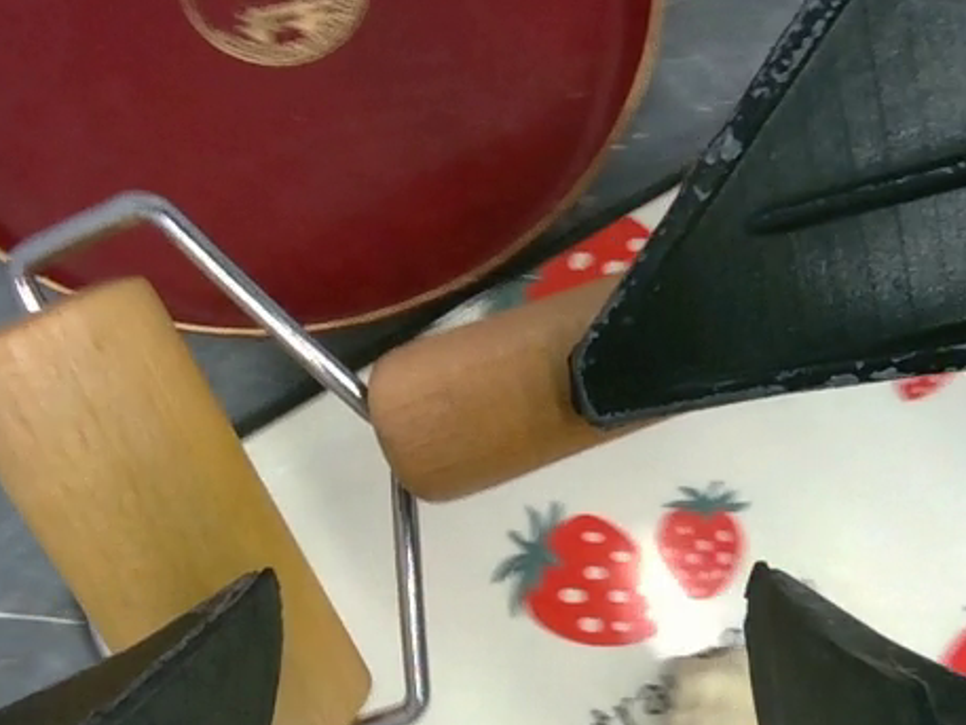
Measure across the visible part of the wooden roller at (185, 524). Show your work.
Actual size ≈ 3.7 cm
Edges: (72, 590), (261, 481)
Size in pixels = sqrt((261 - 72)^2 + (590 - 481)^2) = 218 px
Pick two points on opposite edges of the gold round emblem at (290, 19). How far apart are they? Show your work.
Actual size ≈ 6.7 cm
Edges: (189, 19), (362, 19)
Size in pixels = 362 - 189 = 173 px
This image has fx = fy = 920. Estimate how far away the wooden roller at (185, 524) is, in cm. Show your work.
Distance from the camera = focal length * actual size / size in pixels = 920 * 3.7 / 218 = 15.6 cm
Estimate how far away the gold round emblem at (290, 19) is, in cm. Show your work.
Distance from the camera = focal length * actual size / size in pixels = 920 * 6.7 / 173 = 35.6 cm
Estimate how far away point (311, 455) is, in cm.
33.5
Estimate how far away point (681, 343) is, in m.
0.132
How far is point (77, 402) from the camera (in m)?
0.147
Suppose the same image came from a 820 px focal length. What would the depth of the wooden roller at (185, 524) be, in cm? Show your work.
Distance from the camera = focal length * actual size / size in pixels = 820 * 3.7 / 218 = 13.9 cm
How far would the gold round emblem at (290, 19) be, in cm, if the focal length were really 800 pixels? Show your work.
Distance from the camera = focal length * actual size / size in pixels = 800 * 6.7 / 173 = 31.0 cm
